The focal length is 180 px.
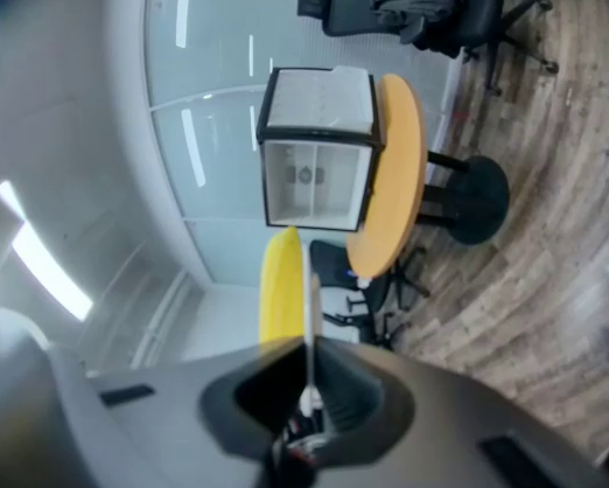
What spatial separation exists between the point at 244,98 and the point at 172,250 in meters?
1.985

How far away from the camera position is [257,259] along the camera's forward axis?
1.986m

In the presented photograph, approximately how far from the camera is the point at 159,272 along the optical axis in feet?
7.657

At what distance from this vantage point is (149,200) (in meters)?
1.547

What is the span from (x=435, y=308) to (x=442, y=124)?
1.396 meters

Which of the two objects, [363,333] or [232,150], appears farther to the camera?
[363,333]

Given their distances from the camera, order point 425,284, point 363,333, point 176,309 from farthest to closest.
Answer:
point 176,309, point 363,333, point 425,284

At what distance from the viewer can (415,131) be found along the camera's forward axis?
37.7cm

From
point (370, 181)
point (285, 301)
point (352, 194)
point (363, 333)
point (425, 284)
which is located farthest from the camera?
point (363, 333)

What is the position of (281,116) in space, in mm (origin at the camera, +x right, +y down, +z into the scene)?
(-85, -470, 568)

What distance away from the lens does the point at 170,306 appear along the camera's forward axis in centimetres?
185.8

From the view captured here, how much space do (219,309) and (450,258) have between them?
8.518 ft

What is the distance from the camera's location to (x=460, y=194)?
1.924ft

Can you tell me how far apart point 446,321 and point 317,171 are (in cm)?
126.7

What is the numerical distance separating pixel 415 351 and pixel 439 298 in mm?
529

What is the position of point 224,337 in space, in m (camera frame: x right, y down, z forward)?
(-1.005, 1.160, 1.913)

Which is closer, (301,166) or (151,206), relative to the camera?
(301,166)

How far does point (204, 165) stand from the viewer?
1.324 meters

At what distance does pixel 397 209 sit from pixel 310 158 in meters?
0.527

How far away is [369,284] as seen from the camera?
4.953ft

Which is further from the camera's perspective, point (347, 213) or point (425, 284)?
point (425, 284)

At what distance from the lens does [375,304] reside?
136.6 cm

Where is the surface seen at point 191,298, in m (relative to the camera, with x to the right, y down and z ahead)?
(-1.717, 0.807, 2.342)
